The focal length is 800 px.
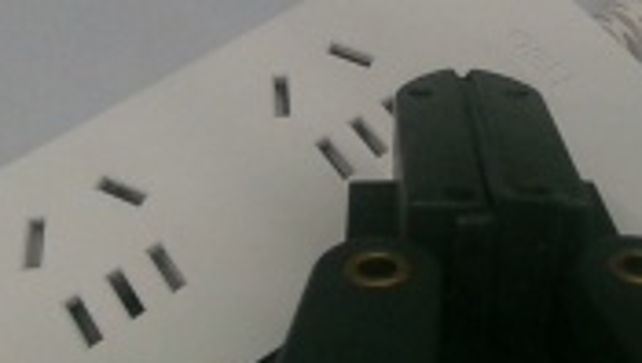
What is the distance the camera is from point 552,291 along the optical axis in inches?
2.99

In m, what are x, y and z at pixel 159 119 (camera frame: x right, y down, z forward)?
(-0.025, -0.010, 0.126)

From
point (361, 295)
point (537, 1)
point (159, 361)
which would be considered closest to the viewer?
point (361, 295)

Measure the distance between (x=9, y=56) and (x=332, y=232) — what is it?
0.09 m

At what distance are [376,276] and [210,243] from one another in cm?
4.8

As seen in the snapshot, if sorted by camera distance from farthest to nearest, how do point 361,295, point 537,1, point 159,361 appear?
1. point 537,1
2. point 159,361
3. point 361,295

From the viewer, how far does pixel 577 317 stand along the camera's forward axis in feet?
0.23

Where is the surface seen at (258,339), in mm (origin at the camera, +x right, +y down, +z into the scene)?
(-8, 21, 111)

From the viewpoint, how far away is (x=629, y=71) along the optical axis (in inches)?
5.03

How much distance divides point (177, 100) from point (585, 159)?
2.53 inches

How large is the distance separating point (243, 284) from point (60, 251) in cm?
2.6

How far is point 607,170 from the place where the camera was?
120mm

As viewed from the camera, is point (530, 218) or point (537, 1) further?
point (537, 1)

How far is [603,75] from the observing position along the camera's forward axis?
128mm

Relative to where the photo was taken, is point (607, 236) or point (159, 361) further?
point (159, 361)

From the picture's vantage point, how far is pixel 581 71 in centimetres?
12.8

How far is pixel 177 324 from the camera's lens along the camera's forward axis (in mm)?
112

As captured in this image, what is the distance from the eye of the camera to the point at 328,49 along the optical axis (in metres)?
0.13

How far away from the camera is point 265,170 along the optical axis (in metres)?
0.12

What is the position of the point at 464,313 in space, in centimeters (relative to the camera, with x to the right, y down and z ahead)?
(1.4, 1.2, 7.6)

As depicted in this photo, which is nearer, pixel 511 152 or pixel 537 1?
pixel 511 152

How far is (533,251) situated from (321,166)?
5.1 cm

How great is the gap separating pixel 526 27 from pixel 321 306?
82mm
